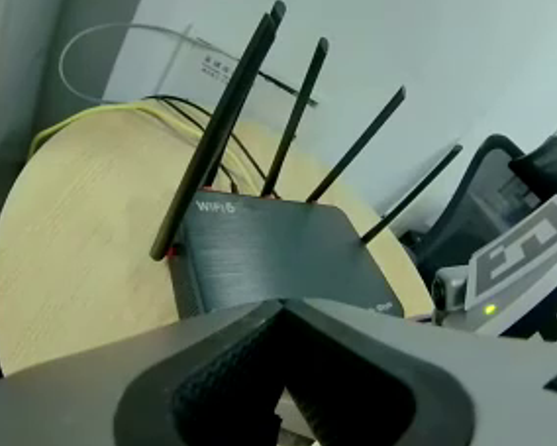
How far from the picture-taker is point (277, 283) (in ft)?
0.883

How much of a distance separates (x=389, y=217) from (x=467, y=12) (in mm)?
547

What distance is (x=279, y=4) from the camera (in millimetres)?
175

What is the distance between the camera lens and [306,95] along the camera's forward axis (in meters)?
0.258

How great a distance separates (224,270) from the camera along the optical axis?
0.245 meters

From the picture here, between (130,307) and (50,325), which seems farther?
(130,307)

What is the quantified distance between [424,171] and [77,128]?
0.932m

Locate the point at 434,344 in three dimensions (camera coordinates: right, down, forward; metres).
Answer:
(0.038, 0.032, 0.069)

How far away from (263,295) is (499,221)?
886 millimetres

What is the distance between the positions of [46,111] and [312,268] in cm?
77.6

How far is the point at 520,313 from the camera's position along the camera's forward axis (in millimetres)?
86

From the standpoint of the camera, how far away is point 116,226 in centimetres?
25.6

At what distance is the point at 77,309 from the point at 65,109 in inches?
23.63

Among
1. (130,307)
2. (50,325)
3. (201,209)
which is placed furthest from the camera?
(201,209)

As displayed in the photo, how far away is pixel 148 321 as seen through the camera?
8.95 inches

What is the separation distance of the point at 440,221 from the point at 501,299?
86.9cm

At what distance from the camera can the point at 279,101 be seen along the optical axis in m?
0.551

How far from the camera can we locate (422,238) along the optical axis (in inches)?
34.75

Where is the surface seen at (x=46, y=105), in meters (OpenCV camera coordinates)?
(-0.608, -0.270, 0.609)

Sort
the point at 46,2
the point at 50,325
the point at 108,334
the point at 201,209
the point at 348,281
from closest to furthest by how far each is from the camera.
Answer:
the point at 50,325
the point at 108,334
the point at 201,209
the point at 348,281
the point at 46,2

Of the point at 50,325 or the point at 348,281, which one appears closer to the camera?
the point at 50,325

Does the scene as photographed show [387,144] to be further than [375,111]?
Yes

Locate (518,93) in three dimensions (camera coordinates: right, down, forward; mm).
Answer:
(783, -375, 726)
